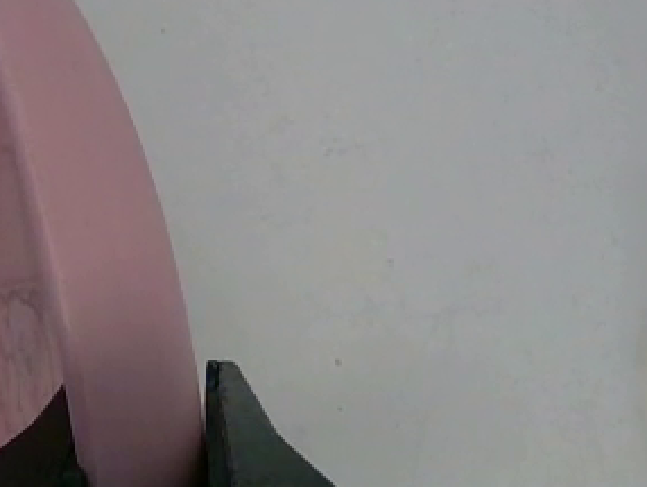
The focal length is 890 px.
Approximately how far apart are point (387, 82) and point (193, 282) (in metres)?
0.17

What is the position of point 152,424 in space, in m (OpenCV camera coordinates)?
(-0.020, 0.021, 0.102)

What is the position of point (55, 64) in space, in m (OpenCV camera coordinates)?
(-0.035, -0.023, 0.112)

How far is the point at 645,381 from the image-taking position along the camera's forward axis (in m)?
0.54

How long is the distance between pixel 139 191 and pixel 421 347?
37.5cm

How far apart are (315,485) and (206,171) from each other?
0.35 meters

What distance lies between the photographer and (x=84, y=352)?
9.7cm

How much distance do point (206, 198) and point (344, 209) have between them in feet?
0.26

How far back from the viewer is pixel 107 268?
0.337 feet

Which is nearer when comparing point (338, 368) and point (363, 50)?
point (338, 368)

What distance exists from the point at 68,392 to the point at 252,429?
2.4 cm

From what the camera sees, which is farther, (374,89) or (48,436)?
(374,89)

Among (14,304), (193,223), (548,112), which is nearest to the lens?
(14,304)

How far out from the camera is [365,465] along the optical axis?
43.9 centimetres

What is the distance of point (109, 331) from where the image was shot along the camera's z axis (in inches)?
3.94

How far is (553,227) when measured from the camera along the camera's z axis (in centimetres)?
53.9

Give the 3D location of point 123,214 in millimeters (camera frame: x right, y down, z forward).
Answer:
(-25, -4, 107)

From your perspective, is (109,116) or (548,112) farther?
(548,112)

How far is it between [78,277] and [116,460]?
0.070 feet

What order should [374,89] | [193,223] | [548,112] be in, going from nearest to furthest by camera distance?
[193,223], [374,89], [548,112]

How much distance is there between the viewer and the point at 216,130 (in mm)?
446

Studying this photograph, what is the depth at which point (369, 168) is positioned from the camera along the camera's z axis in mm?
486

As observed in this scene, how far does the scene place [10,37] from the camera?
111 millimetres
